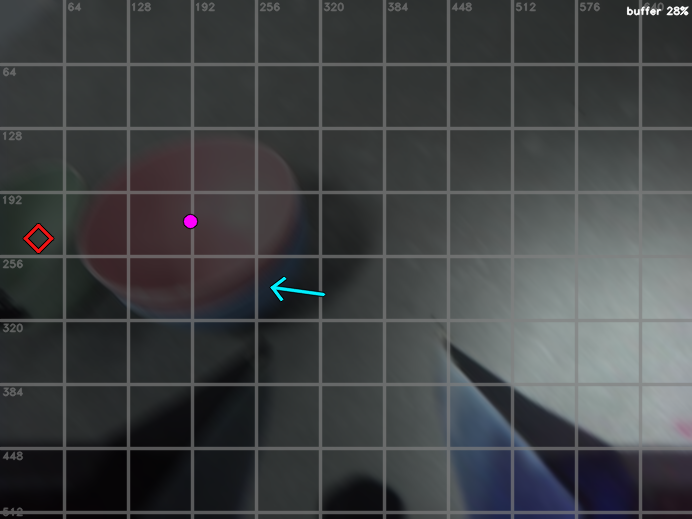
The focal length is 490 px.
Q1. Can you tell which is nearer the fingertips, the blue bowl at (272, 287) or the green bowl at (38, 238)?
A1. The blue bowl.

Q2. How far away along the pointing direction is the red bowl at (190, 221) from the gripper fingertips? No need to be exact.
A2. 0.27 m.

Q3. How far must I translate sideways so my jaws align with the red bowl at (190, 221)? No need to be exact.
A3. Left 0.14 m.

